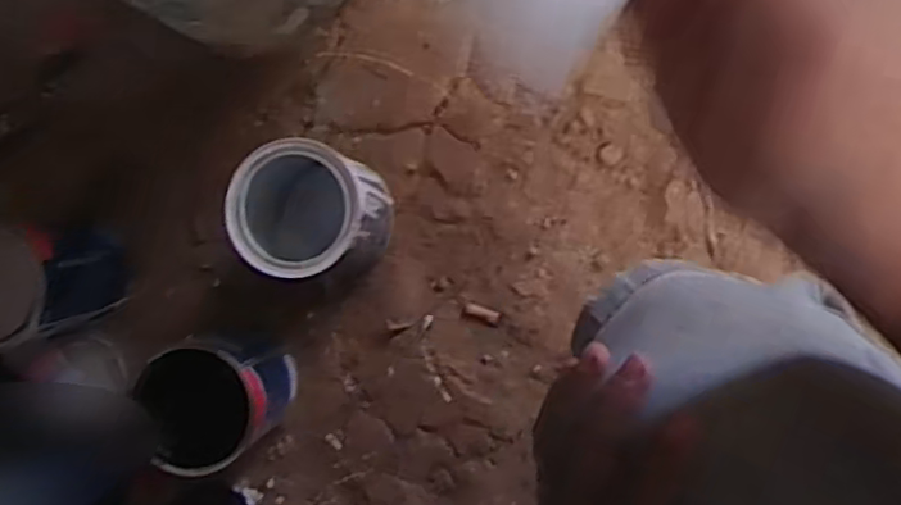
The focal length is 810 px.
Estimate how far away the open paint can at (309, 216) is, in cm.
71.0
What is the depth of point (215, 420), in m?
0.684
